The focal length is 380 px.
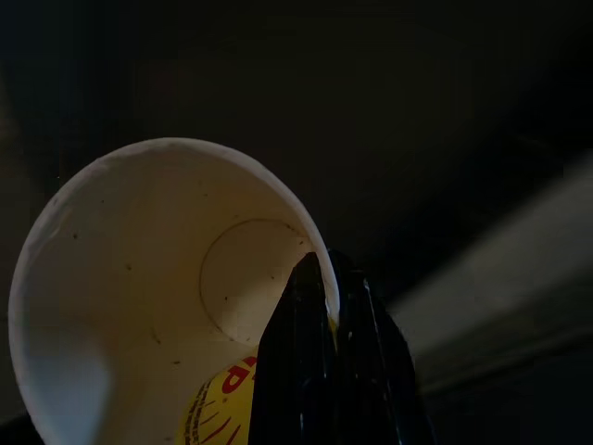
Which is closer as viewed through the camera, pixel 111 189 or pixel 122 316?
pixel 111 189

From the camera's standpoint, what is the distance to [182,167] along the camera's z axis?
89mm

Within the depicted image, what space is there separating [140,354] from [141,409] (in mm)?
18

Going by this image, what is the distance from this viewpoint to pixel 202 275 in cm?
15.9

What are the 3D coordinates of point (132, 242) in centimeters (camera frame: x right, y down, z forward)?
(-5.4, 0.7, 12.0)

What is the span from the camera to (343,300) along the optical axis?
0.265 feet

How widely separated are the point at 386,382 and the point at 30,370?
85 millimetres

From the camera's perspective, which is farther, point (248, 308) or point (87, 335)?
point (248, 308)

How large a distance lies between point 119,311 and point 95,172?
6.0 cm

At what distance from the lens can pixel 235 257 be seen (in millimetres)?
155

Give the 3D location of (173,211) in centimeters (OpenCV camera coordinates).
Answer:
(-4.2, -0.3, 12.2)

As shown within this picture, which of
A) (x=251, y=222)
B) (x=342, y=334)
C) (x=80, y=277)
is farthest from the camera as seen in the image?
(x=251, y=222)

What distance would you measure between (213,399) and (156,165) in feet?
0.23

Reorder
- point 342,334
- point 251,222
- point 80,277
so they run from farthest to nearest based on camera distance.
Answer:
point 251,222 → point 80,277 → point 342,334

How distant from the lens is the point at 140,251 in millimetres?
128

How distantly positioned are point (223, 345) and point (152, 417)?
0.134 ft

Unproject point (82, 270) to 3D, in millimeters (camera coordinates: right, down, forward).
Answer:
(-61, 14, 104)

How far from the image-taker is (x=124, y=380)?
0.12m

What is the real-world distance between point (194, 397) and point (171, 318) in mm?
35

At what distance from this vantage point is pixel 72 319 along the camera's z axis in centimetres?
10.4

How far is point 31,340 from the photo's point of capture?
3.61 inches

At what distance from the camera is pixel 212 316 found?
6.16 inches

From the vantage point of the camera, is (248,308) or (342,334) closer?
(342,334)
